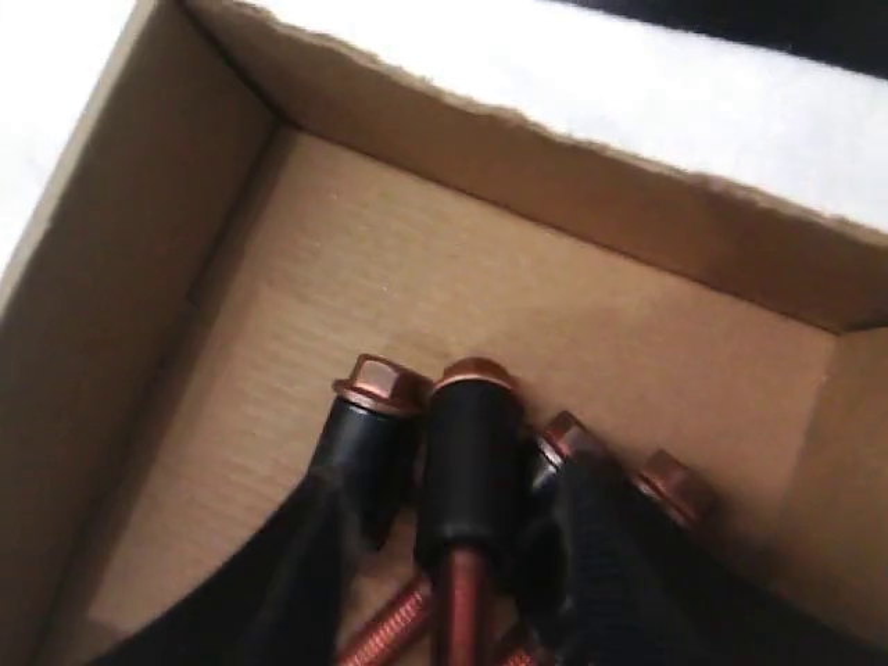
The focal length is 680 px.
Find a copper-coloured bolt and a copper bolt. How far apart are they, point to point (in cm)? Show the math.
Copper-coloured bolt: at (380, 385), depth ≈ 12.9 cm
Copper bolt: at (398, 630), depth ≈ 12.3 cm
Offset across the image ≈ 4.3 cm
Depth offset = 12.9 - 12.3 = 0.6 cm
Total distance = √(offset across the image² + depth offset²) = √(4.3² + 0.6²) = 4.3 cm
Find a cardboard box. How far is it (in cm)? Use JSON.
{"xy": [269, 207], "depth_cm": 15.2}
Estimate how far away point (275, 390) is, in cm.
14.7
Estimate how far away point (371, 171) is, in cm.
15.1
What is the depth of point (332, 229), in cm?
15.0
